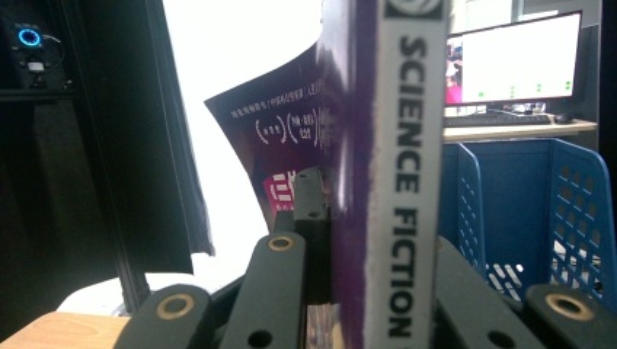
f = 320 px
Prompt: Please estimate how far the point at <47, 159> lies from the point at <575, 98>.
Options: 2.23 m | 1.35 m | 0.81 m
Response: 2.23 m

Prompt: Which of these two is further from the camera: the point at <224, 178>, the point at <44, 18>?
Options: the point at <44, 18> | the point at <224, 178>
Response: the point at <224, 178>

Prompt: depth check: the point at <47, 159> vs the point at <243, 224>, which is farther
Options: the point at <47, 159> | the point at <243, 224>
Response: the point at <243, 224>

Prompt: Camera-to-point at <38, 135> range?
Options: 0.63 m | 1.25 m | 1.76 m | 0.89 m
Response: 1.25 m

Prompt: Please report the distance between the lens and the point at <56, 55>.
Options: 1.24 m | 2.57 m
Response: 1.24 m

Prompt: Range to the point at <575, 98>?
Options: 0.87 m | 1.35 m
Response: 1.35 m

